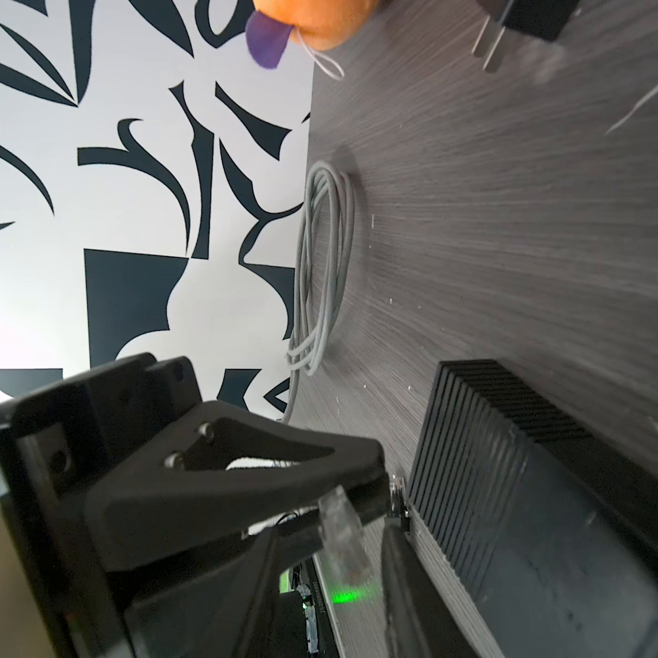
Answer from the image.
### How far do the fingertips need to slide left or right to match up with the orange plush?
0.002m to the left

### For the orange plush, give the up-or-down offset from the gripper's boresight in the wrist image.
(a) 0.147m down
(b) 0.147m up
b

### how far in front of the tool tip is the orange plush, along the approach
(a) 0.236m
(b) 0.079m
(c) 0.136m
a

